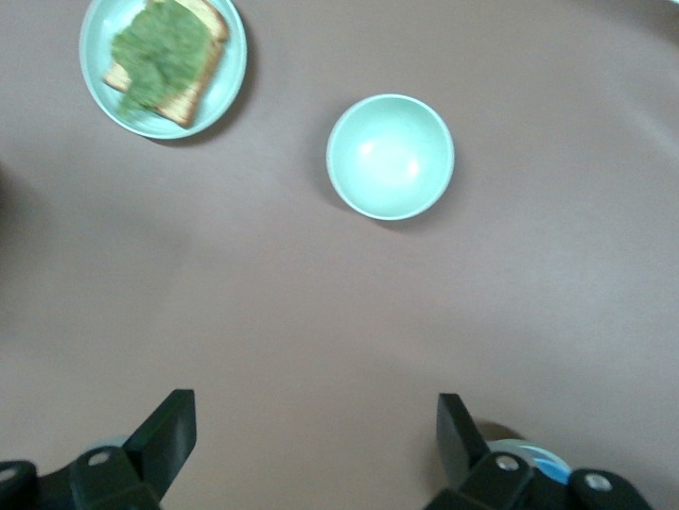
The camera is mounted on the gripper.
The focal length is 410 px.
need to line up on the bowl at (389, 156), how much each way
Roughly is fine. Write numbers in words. Right sixty-six millimetres and up one hundred fifty-five millimetres.
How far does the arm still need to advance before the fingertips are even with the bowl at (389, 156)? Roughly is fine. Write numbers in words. Three hundred thirty-nine millimetres.
